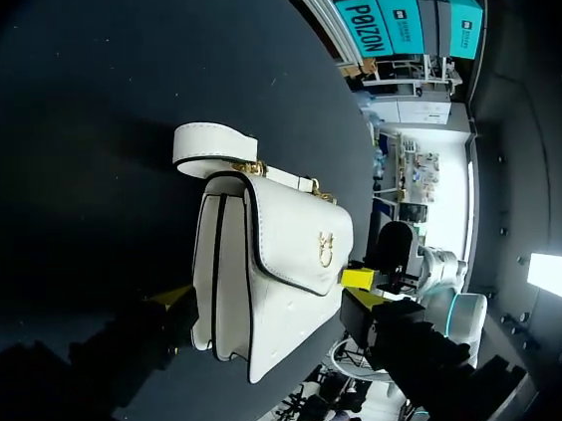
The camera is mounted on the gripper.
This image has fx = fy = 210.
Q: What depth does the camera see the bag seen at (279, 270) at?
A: 4.7 inches.
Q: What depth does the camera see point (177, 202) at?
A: 4.9 inches.
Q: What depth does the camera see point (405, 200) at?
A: 159.9 inches.
